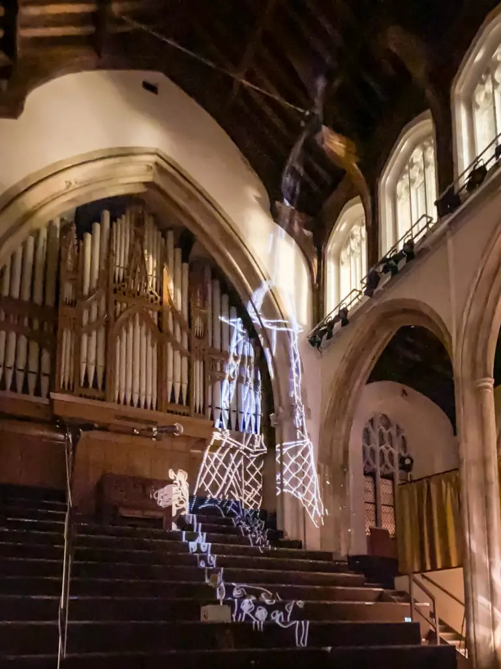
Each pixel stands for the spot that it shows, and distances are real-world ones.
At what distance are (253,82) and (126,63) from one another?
67.1 inches

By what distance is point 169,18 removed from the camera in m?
8.95

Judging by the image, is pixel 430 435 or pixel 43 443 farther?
pixel 430 435

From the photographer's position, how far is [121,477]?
8188 mm

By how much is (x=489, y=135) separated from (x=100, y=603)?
532 cm

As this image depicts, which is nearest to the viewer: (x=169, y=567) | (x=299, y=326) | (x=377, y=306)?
(x=169, y=567)

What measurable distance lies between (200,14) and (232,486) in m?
5.88

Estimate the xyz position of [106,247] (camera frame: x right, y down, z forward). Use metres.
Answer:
(-1.88, -1.13, 9.55)

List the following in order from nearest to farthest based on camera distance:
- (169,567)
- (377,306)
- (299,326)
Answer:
(169,567)
(377,306)
(299,326)

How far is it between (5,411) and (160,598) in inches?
136

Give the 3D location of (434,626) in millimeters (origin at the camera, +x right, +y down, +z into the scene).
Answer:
(1980, 3141, 7910)

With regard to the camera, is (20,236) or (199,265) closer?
(20,236)

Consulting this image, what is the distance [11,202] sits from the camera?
828cm

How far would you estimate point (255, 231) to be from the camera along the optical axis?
9.82 meters

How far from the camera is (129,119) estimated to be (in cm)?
945

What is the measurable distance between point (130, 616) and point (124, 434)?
374 cm

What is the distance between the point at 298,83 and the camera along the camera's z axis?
8922 mm

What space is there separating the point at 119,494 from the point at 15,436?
4.61 feet

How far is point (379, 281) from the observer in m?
8.08

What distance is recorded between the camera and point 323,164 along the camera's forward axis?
381 inches

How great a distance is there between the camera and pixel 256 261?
9.64 meters

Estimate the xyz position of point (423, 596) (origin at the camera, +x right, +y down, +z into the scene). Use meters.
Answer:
(2.31, 3.49, 9.80)
